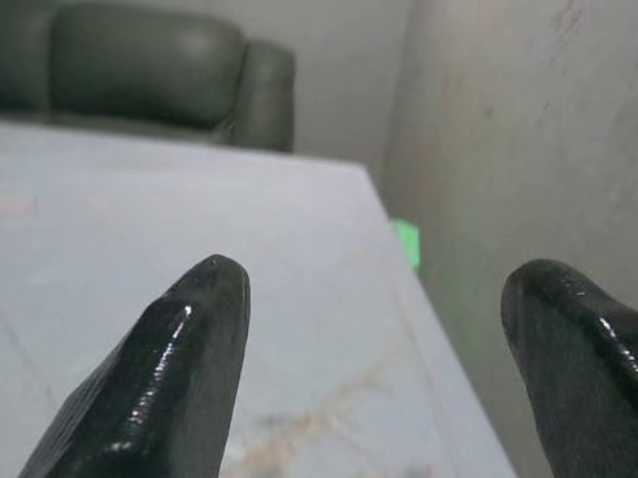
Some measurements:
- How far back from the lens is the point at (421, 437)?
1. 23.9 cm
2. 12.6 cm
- 1. 23.9 cm
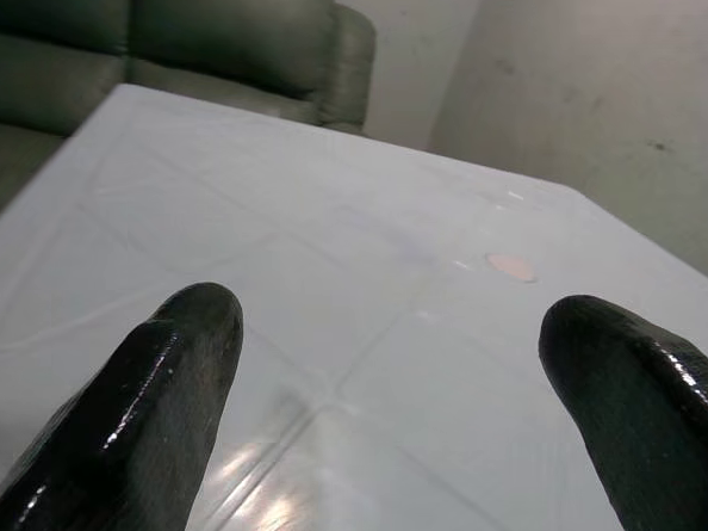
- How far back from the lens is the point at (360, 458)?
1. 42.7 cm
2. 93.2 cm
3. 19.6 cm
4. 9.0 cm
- 3. 19.6 cm
